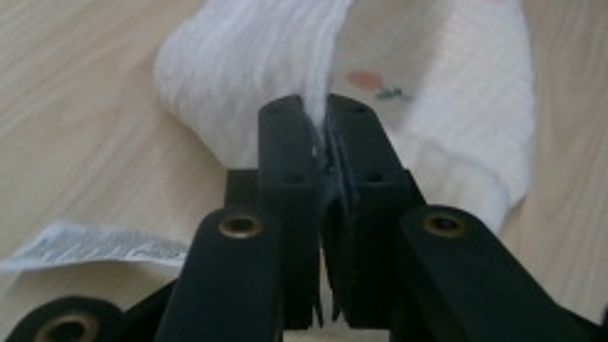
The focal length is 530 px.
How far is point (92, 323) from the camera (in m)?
0.058
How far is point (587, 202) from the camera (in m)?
0.215
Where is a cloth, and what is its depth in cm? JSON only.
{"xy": [252, 52], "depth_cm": 16.4}
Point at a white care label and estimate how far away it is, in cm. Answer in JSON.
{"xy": [70, 244], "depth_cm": 17.6}
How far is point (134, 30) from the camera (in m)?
0.250
